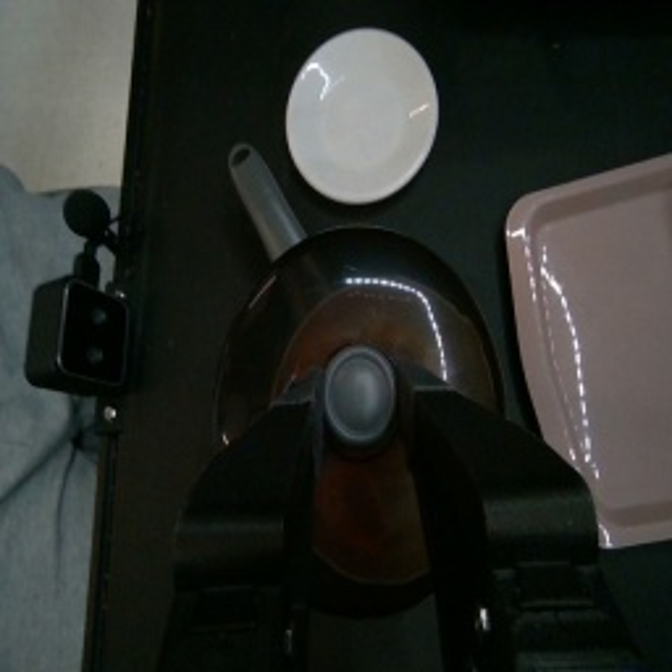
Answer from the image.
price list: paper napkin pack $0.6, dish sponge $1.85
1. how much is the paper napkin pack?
$0.6
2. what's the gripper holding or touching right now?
its jaws are around the round knob on the pan lid.
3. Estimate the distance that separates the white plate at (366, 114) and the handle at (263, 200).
3.7 inches
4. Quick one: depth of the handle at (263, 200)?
9.8 inches
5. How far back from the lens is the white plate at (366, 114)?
11.4 inches
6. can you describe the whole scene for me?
a black gripper is reaching over a pan with a dark glass lid on a black table. there's a white plate beyond the pan and a pinkish tray to the right. on the left, a small black device is at the table's edge, with some grey-blue fabric beyond it.
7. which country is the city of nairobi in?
nairobi is in kenya.
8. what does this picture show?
it's a view from above of a gripper at a lidded pan, with a white plate and a pinkish tray on a black table.
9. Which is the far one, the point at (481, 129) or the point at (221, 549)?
The point at (481, 129)
